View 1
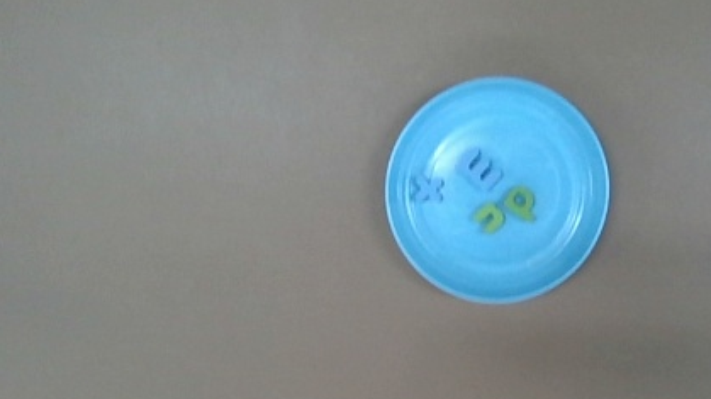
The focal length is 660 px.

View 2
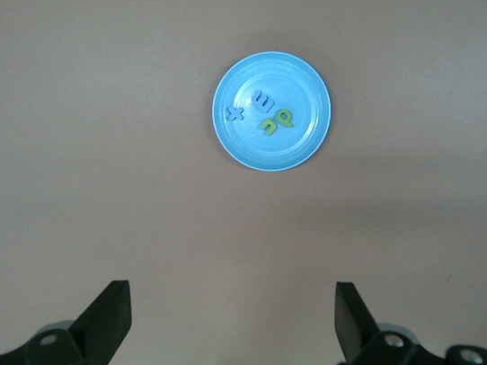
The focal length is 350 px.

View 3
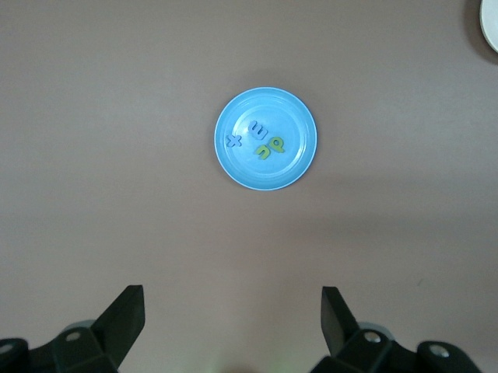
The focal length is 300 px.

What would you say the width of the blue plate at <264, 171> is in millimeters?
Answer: 200
